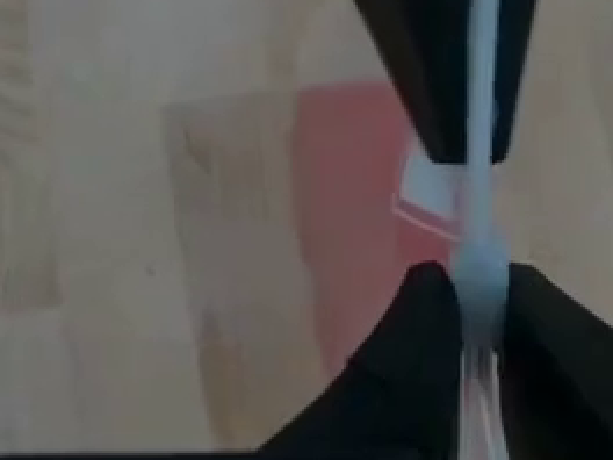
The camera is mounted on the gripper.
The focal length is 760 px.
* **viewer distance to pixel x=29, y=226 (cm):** 28.6
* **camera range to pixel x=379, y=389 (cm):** 6.9
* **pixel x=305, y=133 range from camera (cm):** 29.3
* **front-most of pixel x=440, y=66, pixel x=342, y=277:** pixel x=440, y=66
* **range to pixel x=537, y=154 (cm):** 29.4
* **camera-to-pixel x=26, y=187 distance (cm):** 28.8
